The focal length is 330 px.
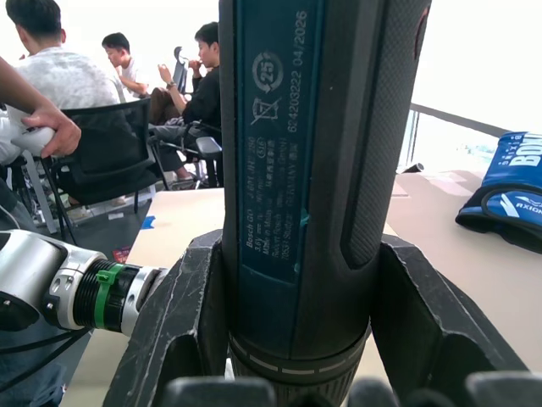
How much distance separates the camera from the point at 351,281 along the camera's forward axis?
0.069m

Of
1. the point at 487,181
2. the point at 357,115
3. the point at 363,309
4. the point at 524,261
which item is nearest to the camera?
the point at 357,115

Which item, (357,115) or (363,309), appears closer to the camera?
(357,115)

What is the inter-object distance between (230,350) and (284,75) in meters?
0.070

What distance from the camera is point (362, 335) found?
8.0 centimetres

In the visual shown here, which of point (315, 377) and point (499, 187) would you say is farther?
point (499, 187)

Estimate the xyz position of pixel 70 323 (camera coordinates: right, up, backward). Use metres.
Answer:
(-0.165, -0.099, -0.268)

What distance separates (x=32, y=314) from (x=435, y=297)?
30.5cm

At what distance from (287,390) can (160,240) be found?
1.479ft

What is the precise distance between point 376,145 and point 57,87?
62.67 inches

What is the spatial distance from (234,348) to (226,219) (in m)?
0.036

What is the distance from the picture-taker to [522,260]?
433mm

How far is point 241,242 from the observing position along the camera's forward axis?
0.068 meters

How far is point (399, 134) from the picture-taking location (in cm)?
6.0

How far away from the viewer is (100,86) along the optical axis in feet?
4.658

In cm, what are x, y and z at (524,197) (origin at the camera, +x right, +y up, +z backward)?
(36.3, 0.4, -47.9)

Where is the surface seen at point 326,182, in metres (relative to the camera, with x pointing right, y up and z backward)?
(0.009, 0.003, -0.058)

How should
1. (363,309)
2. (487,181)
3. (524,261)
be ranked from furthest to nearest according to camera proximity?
(487,181)
(524,261)
(363,309)

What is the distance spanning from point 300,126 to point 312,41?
1.3cm

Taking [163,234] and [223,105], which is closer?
[223,105]

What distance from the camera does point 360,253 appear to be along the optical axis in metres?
0.067

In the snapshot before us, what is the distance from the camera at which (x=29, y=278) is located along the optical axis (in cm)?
25.9

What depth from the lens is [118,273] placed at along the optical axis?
0.897ft
